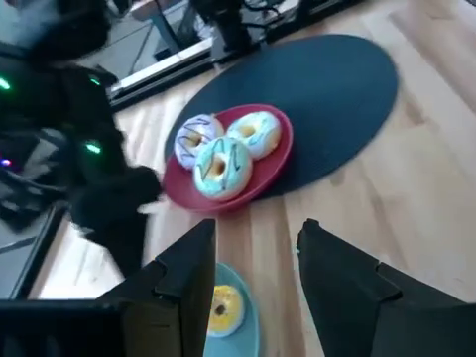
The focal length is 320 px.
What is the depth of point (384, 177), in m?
0.34
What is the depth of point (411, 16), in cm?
51.6
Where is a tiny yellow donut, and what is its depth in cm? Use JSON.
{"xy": [224, 321], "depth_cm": 29.7}
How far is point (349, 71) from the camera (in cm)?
49.1
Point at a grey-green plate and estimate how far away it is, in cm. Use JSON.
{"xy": [246, 338], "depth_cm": 29.2}
